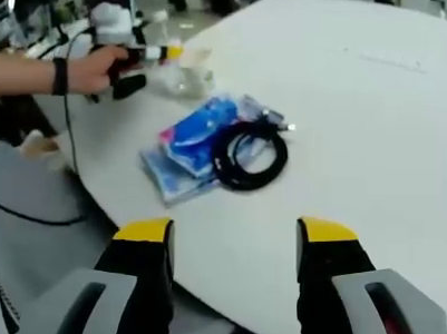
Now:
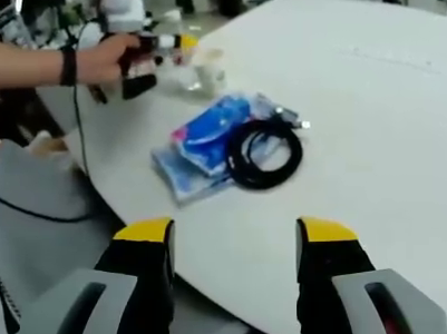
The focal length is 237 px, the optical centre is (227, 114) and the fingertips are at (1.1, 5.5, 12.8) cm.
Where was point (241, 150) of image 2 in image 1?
[227, 152]
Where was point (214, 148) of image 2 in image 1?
[201, 150]
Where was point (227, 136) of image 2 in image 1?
[214, 138]
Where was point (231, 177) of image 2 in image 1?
[217, 178]
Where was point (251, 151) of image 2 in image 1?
[237, 153]
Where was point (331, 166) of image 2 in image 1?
[317, 167]
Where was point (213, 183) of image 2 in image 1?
[199, 184]
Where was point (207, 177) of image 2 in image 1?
[194, 178]
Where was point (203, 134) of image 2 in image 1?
[190, 135]
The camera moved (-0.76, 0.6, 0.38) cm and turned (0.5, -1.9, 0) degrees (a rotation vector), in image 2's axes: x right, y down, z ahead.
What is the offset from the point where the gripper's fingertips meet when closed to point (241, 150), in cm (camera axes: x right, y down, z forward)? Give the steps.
Same point in image 1: (227, 152)
Lens distortion: small
Without the rotation = (227, 152) rotated by (-0.5, 1.9, 0) degrees = (235, 154)
Disparity in x = 235 − 241 = -6 px, too small to triangulate
Depth ≈ 31.9 cm
Right of the camera = (x − centre x) × depth ÷ focal length = (241 − 227) × 31.9 ÷ 237 = 1.9 cm
Down from the camera = (y − centre y) × depth ÷ focal length = (150 − 114) × 31.9 ÷ 237 = 4.8 cm
From the fingertips = (right, down, depth) − fingertips = (1.9, 4.8, 31.9) − (1.1, 5.5, 12.8) = (0.8, -0.7, 19.1) cm
Between the fingers? no
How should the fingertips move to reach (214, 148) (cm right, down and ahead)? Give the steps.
Same point in image 1: (201, 150)
Lens distortion: small
Without the rotation = (201, 150) rotated by (-0.5, 1.9, 0) degrees = (209, 152)
Disparity in x = 209 − 214 = -5 px, too small to triangulate
Depth ≈ 32.5 cm
Right of the camera = (x − centre x) × depth ÷ focal length = (214 − 227) × 32.5 ÷ 237 = -1.8 cm
Down from the camera = (y − centre y) × depth ÷ focal length = (148 − 114) × 32.5 ÷ 237 = 4.7 cm
From the fingertips = (right, down, depth) − fingertips = (-1.8, 4.7, 32.5) − (1.1, 5.5, 12.8) = (-2.9, -0.8, 19.7) cm
Between the fingers? no
